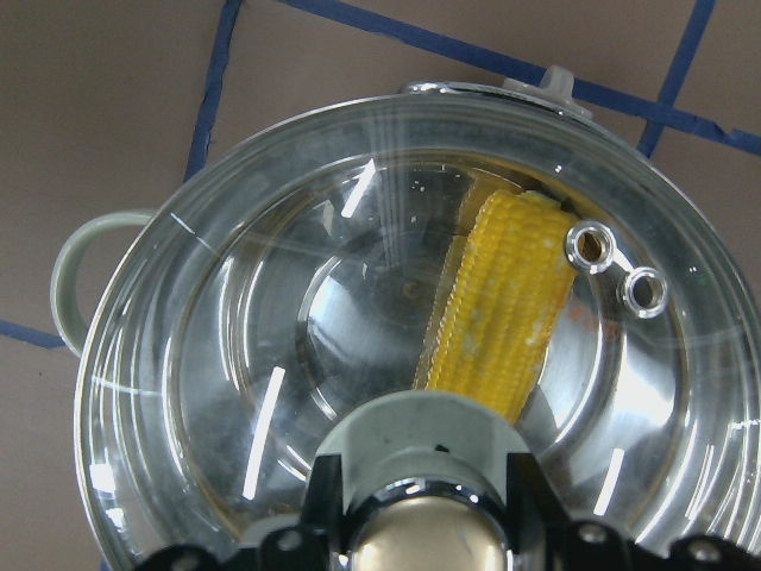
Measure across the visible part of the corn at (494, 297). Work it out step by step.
Actual size ~ 4.7 cm
Edges: (454, 283), (556, 319)
Size in pixels = sqrt((556 - 454)**2 + (319 - 283)**2) = 108 px
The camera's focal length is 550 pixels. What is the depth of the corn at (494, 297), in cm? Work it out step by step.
Distance = focal length * actual size / size in pixels = 550 * 4.7 / 108 = 23.9 cm
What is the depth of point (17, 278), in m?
0.343
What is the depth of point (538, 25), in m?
0.298
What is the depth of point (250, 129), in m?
0.316
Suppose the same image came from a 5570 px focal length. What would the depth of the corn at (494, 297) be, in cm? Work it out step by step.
Distance = focal length * actual size / size in pixels = 5570 * 4.7 / 108 = 242.4 cm
